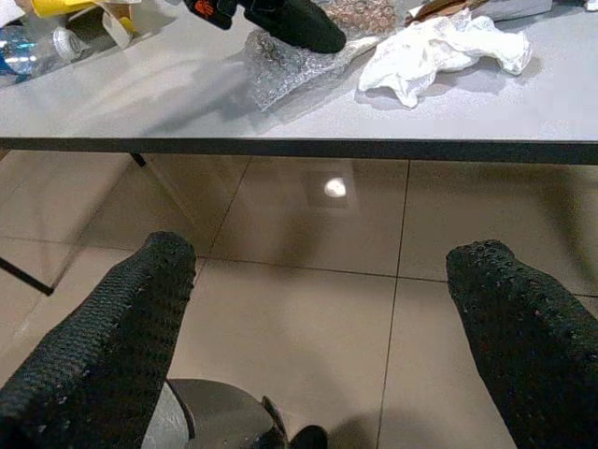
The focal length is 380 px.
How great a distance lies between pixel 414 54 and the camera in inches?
8.80

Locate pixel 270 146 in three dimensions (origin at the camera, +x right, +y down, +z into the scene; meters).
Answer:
(-0.020, -0.048, 0.248)

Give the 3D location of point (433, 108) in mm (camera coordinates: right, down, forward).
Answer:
(77, -65, 219)

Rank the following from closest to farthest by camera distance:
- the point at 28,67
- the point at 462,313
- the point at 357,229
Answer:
the point at 462,313 < the point at 28,67 < the point at 357,229

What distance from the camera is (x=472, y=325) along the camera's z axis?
8.6cm

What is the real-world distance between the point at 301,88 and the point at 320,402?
66.8 cm

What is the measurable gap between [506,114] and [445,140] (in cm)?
3.6

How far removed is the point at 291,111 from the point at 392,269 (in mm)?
673

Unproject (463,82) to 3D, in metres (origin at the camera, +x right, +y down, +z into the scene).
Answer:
(0.097, -0.082, 0.224)

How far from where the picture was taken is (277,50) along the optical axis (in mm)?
264

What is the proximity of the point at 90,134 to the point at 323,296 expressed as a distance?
654 mm

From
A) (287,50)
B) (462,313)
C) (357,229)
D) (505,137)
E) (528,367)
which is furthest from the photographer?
(357,229)

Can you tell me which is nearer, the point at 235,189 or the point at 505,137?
the point at 505,137

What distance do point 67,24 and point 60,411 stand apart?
490 mm

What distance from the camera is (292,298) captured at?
89.3cm

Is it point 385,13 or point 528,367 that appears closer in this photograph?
point 528,367

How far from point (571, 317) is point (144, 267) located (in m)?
0.08

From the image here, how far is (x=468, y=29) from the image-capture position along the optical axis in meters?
0.23

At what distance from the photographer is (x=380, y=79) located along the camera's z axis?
0.755 ft

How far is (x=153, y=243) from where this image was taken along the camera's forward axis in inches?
3.40

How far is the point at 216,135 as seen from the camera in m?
0.26

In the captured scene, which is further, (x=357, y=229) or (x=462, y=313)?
(x=357, y=229)

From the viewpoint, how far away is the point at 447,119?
0.21m
